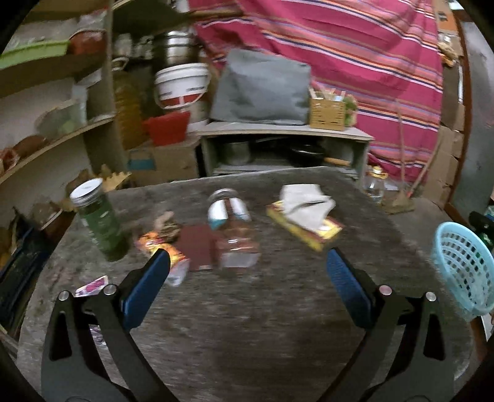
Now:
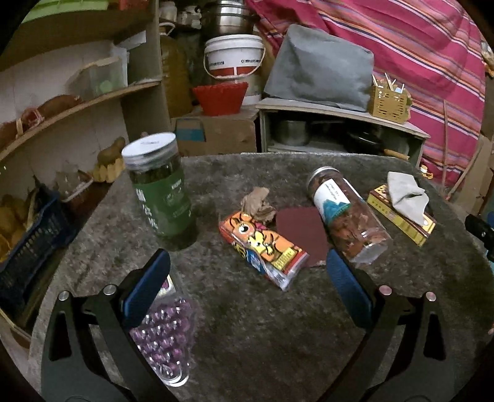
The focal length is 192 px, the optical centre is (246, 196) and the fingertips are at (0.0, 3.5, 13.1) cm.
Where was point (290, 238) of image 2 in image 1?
[181, 248]
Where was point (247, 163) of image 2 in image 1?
[170, 191]
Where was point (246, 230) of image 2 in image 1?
[151, 244]
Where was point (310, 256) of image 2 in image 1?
[194, 262]
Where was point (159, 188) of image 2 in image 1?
[94, 217]
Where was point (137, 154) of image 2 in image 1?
[78, 196]
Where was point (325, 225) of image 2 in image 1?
[214, 238]
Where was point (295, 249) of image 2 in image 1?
[178, 256]
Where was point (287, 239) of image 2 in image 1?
[178, 249]
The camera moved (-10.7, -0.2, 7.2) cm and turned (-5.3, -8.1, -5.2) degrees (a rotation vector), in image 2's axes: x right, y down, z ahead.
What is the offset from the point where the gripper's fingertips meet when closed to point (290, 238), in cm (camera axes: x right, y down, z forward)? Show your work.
Match in image 1: (181, 248)
Lens distortion: too large to triangulate
Depth ≈ 20.9 cm
Right of the camera ≈ 5.0 cm
Down from the camera ≈ 4.7 cm
Offset = (right, down, depth) - fingertips = (5.0, 4.7, 20.9) - (0.0, 3.5, 13.1) = (5.0, 1.2, 7.8) cm
Between the fingers? no
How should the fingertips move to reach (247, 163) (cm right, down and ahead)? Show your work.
Match in image 1: (170, 191)
Lens distortion: too large to triangulate
Depth ≈ 36.0 cm
Right of the camera = (x - centre x) × depth / focal length = (247 - 246) × 36.0 / 192 = 0.2 cm
Down from the camera = (y - centre y) × depth / focal length = (163 - 196) × 36.0 / 192 = -6.2 cm
Offset = (right, down, depth) - fingertips = (0.2, -6.2, 36.0) - (0.0, 3.5, 13.1) = (0.2, -9.7, 22.9) cm
Between the fingers? no
